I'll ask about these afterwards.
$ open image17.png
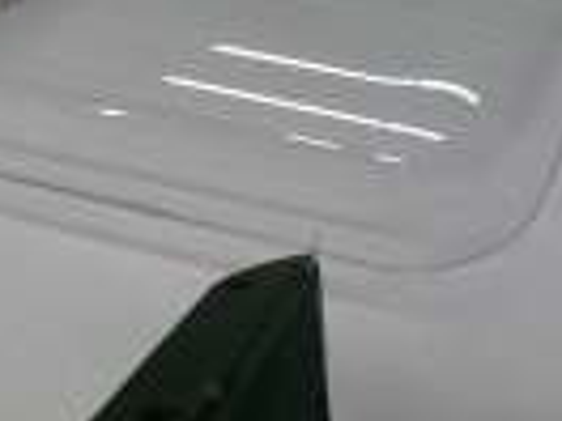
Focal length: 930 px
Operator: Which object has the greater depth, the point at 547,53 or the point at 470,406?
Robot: I'd go with the point at 547,53.
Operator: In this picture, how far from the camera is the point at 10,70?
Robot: I'd say 20.9 cm.
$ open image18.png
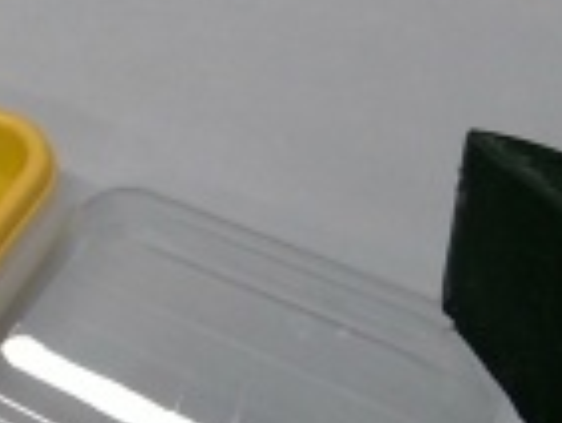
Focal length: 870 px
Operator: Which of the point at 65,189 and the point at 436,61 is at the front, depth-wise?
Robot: It looks like the point at 65,189 is nearer.
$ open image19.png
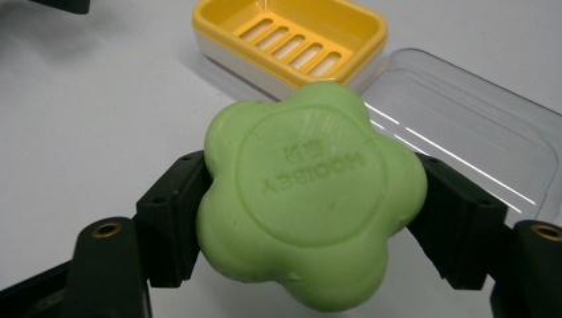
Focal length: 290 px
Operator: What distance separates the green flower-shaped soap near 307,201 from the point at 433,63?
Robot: Somewhere around 22.0 cm.
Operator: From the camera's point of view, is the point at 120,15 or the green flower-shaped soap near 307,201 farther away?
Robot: the point at 120,15
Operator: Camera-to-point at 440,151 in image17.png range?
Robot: I'd estimate 17.0 cm.
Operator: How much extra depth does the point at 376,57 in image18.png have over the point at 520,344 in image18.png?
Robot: 24.8 cm farther.
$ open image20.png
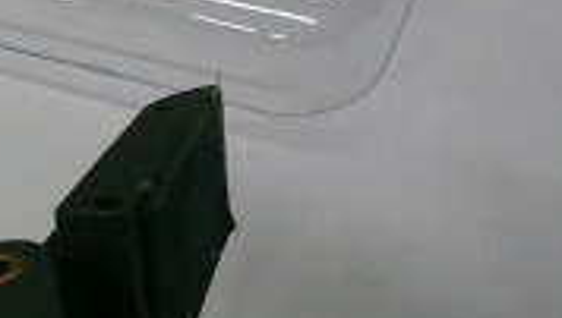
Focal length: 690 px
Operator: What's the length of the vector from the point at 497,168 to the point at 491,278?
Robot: Estimated: 2.7 cm.
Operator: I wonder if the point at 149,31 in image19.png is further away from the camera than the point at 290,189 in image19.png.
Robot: Yes.
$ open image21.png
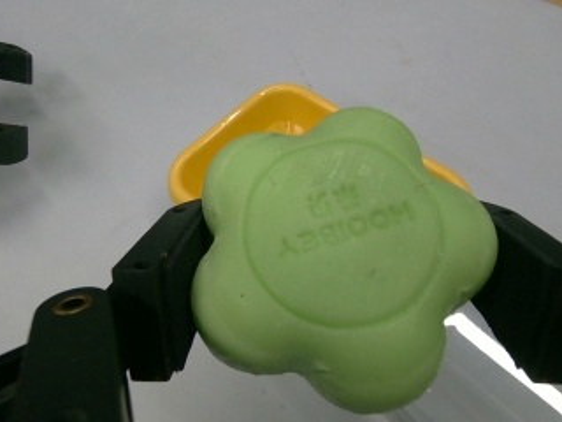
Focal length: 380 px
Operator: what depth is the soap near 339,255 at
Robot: Looks like 6.6 cm.
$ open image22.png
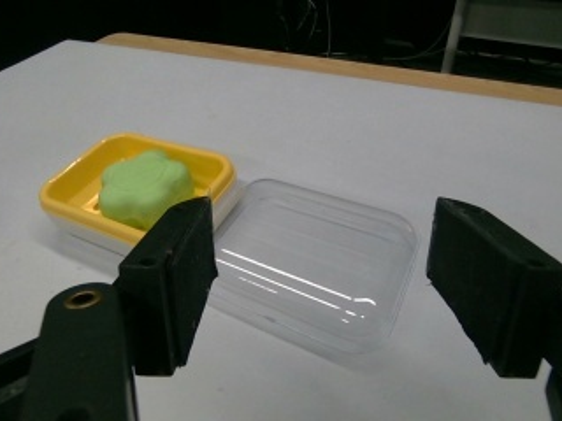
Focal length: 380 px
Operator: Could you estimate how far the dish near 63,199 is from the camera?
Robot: Estimated at 29.2 cm.
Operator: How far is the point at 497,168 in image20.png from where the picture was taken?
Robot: I'd estimate 14.5 cm.
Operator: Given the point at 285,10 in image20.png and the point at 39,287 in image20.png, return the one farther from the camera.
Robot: I'd go with the point at 285,10 in image20.png.
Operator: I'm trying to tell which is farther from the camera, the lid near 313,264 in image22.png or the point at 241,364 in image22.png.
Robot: The lid near 313,264 in image22.png is further away.
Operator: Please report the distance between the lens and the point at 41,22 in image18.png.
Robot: 34.1 cm, roughly.
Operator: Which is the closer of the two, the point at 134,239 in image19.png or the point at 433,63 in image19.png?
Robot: The point at 134,239 in image19.png sits closer.
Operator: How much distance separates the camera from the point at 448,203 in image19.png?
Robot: 7.4 cm or so.
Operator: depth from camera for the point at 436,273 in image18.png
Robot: Roughly 27.6 cm from the viewpoint.
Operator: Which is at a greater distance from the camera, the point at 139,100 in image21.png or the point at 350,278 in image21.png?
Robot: That's the point at 139,100 in image21.png.
